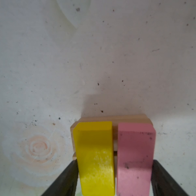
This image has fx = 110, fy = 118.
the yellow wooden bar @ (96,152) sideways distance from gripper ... Left: 1.3cm.
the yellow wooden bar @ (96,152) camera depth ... 8.5cm.
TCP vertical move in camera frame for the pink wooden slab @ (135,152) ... Up.
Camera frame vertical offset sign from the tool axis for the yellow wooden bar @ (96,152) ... Up.
